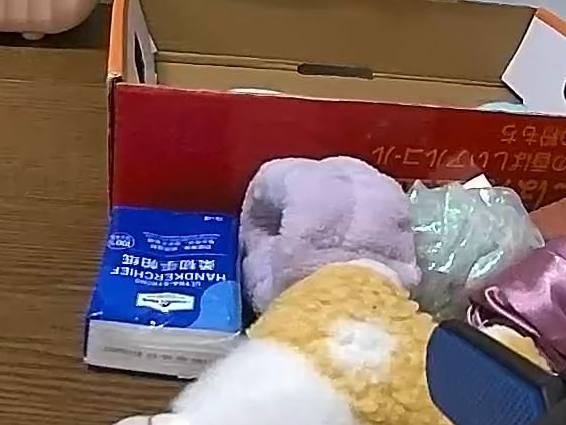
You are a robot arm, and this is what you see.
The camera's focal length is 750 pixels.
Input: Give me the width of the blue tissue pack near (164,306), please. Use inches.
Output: 2.0 inches
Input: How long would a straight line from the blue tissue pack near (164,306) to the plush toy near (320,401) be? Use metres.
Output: 0.078 metres
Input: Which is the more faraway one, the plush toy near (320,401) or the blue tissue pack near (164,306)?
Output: The blue tissue pack
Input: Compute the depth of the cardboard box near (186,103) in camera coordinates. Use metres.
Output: 0.313 metres
